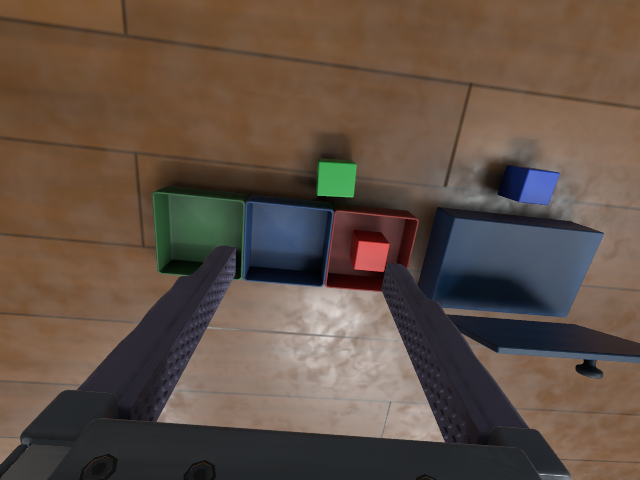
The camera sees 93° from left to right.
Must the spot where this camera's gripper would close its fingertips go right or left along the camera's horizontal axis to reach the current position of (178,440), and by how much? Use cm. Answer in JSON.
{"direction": "left", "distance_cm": 1.9}

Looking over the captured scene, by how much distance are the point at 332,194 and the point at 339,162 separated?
0.042 meters

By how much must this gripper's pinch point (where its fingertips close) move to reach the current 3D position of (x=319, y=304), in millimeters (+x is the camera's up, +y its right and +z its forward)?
(-93, 4, 348)

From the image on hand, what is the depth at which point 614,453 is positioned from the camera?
67.7 cm

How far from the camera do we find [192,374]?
55.4 centimetres

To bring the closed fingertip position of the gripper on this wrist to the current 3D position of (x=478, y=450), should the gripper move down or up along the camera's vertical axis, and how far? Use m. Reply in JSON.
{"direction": "down", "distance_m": 0.024}

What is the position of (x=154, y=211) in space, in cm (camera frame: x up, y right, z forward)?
(3.8, -21.9, 40.5)

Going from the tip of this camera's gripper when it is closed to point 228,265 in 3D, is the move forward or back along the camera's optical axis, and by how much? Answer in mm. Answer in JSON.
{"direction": "back", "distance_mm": 19}

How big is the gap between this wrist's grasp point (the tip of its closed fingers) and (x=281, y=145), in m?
0.302

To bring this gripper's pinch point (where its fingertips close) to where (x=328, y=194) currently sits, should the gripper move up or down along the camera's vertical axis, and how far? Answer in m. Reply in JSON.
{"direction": "up", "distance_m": 0.076}

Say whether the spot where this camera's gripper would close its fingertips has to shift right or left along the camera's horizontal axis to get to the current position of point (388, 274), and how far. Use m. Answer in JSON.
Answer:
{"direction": "right", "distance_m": 0.041}

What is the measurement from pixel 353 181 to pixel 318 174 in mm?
47

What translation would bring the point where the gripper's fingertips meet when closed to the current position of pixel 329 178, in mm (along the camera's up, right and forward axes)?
(96, 17, 233)

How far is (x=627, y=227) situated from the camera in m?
0.492

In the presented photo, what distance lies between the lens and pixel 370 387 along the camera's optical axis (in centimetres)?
58.2

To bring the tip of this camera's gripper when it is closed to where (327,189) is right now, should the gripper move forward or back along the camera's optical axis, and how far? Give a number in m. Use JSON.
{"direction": "forward", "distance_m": 0.237}

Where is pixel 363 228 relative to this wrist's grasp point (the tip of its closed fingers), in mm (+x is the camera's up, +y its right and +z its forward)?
(33, 72, 302)

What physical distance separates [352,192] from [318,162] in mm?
60

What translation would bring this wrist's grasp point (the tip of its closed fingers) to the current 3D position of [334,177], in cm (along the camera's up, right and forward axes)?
(9.8, 2.4, 23.2)

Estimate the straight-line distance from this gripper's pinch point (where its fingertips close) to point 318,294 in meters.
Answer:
0.350
